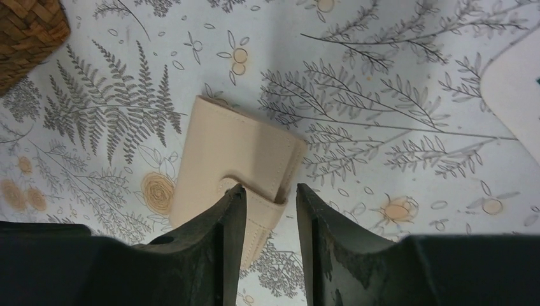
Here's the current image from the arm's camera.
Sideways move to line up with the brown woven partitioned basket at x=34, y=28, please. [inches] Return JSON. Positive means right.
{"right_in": -6.6}

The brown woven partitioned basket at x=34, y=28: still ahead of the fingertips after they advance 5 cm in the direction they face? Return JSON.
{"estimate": true}

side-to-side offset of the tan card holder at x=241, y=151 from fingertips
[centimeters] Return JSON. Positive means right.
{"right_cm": -2.0}

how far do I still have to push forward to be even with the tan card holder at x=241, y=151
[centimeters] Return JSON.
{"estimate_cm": 3.5}

